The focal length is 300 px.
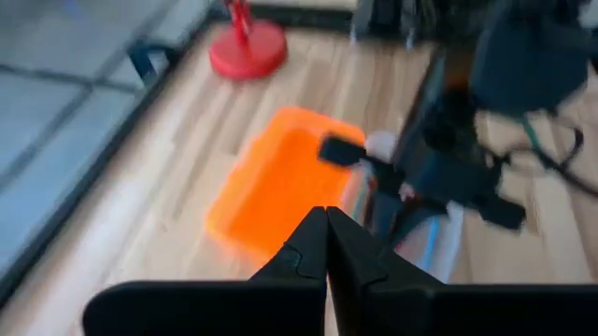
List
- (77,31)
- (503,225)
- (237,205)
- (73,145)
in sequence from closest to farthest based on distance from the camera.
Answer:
(503,225) < (237,205) < (73,145) < (77,31)

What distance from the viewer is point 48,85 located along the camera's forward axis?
199.0cm

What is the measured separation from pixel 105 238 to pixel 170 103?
24.7 cm

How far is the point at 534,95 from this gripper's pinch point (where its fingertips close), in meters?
0.167

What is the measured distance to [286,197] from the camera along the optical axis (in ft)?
1.314

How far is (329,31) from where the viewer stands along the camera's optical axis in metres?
0.617

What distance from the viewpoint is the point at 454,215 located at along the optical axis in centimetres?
37.8

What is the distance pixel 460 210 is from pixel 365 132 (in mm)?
171

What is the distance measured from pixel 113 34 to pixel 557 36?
2.844m

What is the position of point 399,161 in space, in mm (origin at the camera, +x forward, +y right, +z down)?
(269, 87, -8)

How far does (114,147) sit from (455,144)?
0.466 meters

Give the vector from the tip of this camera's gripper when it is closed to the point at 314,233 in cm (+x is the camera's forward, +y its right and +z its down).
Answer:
(-2.7, -0.7, -0.2)

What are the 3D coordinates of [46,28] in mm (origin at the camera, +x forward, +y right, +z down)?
(2401, -2042, -1140)

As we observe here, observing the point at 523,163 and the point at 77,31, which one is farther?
the point at 77,31

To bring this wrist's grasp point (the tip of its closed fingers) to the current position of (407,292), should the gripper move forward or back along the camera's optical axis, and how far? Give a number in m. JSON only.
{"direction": "back", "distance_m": 0.065}

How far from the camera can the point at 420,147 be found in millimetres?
241

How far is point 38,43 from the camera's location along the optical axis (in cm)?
228.1

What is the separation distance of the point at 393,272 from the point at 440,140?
0.200m

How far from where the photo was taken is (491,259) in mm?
347

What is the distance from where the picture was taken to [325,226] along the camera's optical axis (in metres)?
0.088

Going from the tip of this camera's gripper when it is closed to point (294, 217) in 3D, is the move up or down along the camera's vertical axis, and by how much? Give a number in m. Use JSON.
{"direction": "down", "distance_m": 0.041}

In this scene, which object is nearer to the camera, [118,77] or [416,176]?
[416,176]

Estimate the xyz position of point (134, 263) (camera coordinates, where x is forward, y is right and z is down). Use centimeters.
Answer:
(36.5, -20.3, 11.3)

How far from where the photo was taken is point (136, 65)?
0.578m

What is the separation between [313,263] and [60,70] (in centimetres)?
271.8

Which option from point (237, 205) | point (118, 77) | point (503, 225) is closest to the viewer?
point (503, 225)
